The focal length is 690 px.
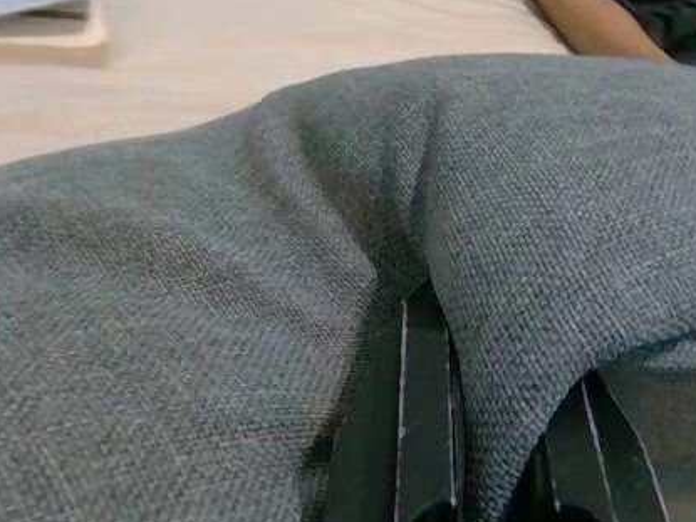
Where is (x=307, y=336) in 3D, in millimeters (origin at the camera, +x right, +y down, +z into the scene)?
(-5, 11, 99)

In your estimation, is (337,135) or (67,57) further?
(67,57)

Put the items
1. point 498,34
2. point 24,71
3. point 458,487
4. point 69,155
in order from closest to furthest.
point 458,487 → point 69,155 → point 24,71 → point 498,34

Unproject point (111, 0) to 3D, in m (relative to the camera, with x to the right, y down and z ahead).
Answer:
(-0.171, -0.190, 0.508)

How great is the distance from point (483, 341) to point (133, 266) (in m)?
0.06

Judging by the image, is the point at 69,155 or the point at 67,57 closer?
the point at 69,155

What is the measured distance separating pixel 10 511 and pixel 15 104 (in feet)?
1.22

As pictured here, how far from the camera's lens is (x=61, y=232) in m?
0.11

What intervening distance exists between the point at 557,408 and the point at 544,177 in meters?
0.03

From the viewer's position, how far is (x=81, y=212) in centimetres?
11.3

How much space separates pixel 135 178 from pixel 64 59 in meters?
0.34

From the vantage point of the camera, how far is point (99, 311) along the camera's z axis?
96mm

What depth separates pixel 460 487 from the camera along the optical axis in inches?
2.68

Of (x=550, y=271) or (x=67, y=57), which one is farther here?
(x=67, y=57)

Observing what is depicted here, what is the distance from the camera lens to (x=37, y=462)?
7.6cm

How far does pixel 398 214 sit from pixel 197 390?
44 millimetres

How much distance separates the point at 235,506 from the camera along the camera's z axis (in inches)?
3.01

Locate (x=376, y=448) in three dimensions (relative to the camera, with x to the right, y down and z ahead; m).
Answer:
(0.003, 0.018, 0.069)

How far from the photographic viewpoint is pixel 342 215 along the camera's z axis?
0.12m

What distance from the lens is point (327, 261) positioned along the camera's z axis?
0.382 feet

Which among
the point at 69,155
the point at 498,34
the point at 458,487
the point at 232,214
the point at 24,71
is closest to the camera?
the point at 458,487

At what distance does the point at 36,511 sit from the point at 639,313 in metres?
0.07

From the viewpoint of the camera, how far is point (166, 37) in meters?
0.48
